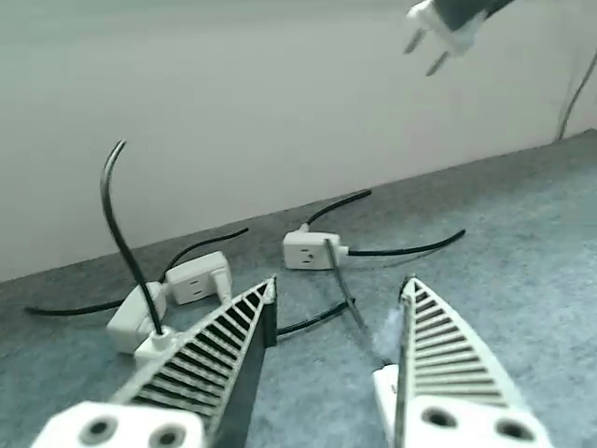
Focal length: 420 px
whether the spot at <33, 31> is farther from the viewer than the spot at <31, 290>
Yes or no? no
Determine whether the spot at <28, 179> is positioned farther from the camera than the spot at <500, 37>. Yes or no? no
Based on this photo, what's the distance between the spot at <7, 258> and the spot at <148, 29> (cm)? 25.4
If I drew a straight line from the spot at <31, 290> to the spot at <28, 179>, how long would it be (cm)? 10.3
